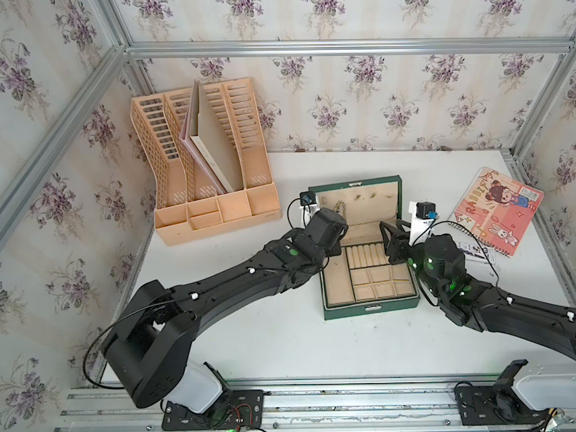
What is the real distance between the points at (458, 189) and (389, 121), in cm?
31.2
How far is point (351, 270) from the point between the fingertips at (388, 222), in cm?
16.1
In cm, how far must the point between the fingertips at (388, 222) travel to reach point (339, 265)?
18.2
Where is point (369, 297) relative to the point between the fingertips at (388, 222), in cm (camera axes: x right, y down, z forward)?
-4.4, 17.8, 1.7
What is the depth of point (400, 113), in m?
1.173
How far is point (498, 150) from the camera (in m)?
1.269
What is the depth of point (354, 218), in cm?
92.1
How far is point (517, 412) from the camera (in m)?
0.658
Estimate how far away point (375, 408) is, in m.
0.761
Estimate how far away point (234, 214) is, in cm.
101.6
